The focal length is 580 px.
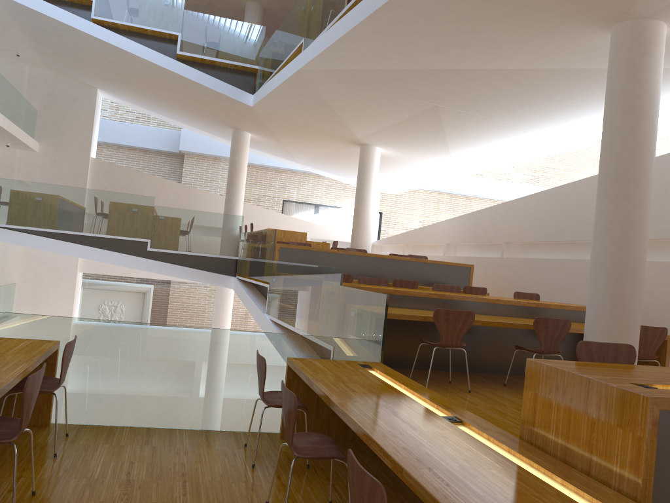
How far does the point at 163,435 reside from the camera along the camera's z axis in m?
4.17

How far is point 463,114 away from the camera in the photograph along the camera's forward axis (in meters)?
8.51

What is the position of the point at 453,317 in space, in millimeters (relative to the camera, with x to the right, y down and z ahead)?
(1003, 555, 4899)

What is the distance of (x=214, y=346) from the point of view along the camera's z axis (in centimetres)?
440

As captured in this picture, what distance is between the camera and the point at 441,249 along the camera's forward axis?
496 inches

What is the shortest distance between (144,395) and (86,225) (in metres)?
6.63

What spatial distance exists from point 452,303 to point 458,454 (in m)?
3.68

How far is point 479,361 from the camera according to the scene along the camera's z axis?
605 centimetres

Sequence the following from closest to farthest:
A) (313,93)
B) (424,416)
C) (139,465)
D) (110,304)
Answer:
(424,416)
(139,465)
(313,93)
(110,304)

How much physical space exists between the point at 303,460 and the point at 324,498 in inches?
24.6

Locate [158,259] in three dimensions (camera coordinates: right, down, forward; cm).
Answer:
(-323, 15, 1064)

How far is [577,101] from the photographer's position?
7208 millimetres

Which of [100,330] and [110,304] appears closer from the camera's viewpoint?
[100,330]

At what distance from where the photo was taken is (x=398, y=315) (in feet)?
16.5

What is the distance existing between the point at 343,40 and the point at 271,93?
11.0ft

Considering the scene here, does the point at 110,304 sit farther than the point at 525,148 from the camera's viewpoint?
Yes

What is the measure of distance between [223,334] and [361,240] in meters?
7.43

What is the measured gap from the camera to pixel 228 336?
4.42 metres

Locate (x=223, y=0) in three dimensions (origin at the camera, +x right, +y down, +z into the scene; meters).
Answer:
(-2.62, -5.89, 13.62)

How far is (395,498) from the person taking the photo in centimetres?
345

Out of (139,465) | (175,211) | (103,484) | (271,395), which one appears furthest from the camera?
(175,211)

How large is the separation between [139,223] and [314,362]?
6.96m

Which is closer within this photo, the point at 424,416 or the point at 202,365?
the point at 424,416
